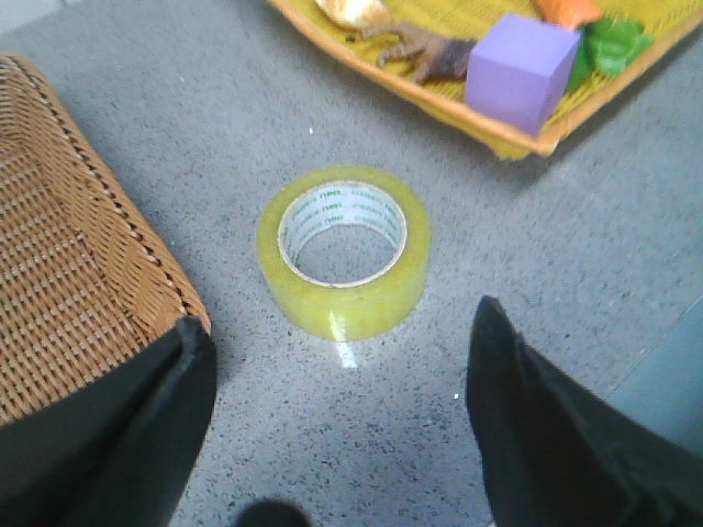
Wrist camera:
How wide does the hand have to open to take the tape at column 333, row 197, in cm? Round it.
10
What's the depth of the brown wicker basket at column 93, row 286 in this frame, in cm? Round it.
37
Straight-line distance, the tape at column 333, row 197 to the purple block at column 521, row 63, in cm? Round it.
16
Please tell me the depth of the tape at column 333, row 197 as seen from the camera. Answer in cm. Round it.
37
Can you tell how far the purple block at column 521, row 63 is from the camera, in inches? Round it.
15
